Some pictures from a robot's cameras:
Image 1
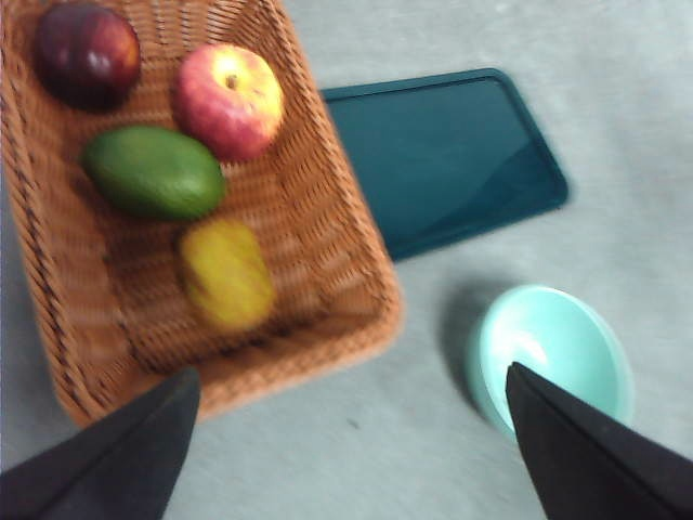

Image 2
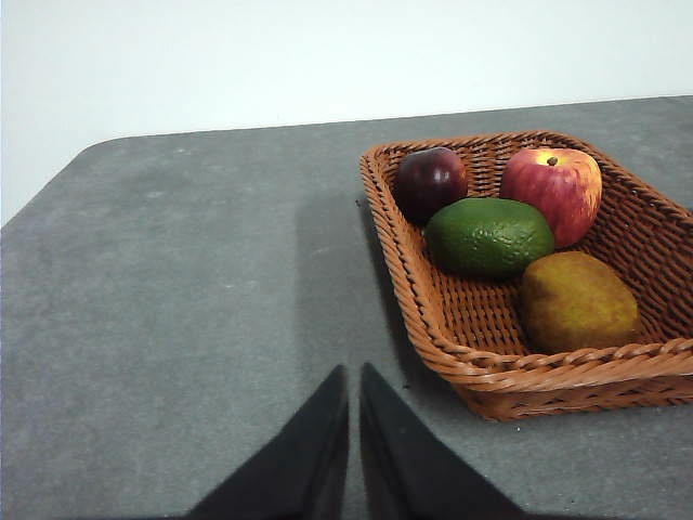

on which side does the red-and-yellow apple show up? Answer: right
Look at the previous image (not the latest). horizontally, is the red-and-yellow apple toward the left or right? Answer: left
